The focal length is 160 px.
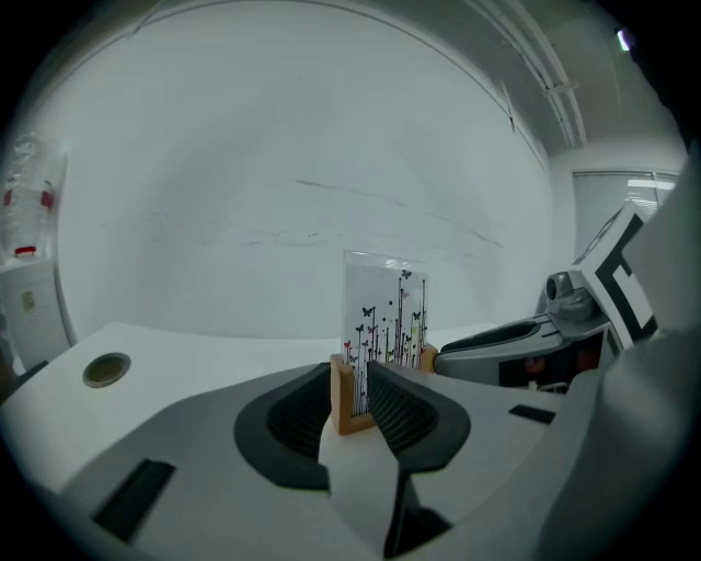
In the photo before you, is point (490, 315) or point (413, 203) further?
point (490, 315)

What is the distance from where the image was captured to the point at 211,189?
29.4 centimetres

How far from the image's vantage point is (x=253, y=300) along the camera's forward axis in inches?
14.89

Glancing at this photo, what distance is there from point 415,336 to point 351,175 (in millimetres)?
423

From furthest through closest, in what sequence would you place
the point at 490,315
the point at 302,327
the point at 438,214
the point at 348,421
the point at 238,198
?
1. the point at 490,315
2. the point at 438,214
3. the point at 302,327
4. the point at 238,198
5. the point at 348,421

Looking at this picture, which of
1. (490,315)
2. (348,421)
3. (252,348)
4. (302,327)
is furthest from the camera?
(490,315)

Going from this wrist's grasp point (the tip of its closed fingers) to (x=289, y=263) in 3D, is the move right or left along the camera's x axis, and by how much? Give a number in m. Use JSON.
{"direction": "left", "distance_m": 0.158}

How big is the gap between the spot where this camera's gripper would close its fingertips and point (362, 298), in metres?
0.042

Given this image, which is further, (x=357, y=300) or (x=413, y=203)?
(x=413, y=203)

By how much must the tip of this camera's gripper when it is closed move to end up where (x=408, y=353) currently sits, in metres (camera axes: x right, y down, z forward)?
(0.042, 0.010, 0.024)

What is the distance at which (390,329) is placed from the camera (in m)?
0.128

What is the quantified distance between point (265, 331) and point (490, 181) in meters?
1.098

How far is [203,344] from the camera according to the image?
0.187m

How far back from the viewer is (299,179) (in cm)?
35.8

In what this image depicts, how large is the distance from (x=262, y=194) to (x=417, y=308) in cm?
40.5

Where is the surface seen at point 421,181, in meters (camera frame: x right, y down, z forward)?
(0.228, -0.323, 0.464)

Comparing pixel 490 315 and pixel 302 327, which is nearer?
pixel 302 327

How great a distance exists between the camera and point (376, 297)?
0.124m

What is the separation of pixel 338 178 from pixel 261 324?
43.2 centimetres

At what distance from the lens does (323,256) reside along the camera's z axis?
41.6 centimetres

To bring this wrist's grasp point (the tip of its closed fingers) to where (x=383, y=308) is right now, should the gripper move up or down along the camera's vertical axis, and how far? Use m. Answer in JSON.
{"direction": "up", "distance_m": 0.032}

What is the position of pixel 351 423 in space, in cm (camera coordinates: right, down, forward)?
(0.0, 11.1, 10.5)

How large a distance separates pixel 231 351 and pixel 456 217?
2.440 ft

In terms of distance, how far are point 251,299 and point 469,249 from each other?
2.583 feet

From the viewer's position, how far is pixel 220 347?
19.4 centimetres

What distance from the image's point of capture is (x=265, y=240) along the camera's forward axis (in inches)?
14.27

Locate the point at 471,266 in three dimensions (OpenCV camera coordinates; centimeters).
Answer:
(51.6, -6.1, 61.3)
